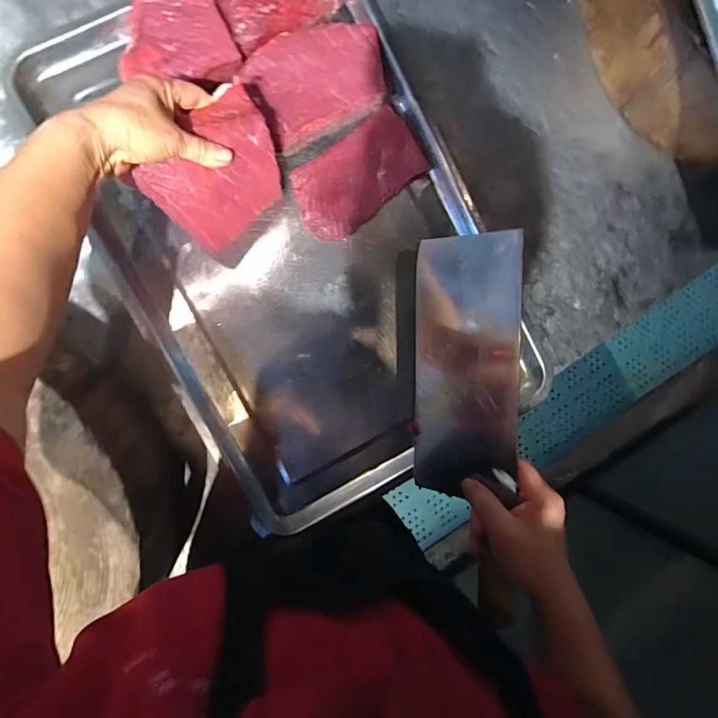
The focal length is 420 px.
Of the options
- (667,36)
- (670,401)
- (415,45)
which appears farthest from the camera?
(670,401)

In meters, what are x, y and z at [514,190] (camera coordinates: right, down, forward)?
(0.190, -0.206, 0.514)

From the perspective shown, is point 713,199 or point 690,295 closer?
point 713,199

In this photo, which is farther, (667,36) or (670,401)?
(670,401)

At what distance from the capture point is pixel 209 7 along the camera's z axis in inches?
16.81

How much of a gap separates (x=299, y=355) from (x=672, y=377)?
1.388 metres

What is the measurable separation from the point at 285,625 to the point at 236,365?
0.987 ft

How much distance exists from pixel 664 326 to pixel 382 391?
52.29 inches

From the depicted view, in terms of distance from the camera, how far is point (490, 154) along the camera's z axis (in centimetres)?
50.3

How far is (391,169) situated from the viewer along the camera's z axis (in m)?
0.474

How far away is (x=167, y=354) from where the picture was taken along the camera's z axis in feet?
1.474

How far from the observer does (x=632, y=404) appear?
1.356 meters

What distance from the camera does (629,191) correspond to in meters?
0.533

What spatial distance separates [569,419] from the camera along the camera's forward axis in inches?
53.49

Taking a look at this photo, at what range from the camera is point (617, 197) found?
20.89 inches

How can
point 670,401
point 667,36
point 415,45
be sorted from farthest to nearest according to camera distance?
point 670,401 → point 415,45 → point 667,36

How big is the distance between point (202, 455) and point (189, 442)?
0.021 meters

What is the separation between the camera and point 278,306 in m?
0.489

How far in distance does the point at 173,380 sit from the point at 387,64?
1.393 feet

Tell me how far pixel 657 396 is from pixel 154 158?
1546 mm

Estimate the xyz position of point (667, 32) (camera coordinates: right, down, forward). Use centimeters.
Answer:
(30.9, -32.7, 42.1)

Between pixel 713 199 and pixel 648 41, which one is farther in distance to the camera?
pixel 713 199

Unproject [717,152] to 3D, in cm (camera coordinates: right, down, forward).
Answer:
(42.9, -24.7, 50.1)
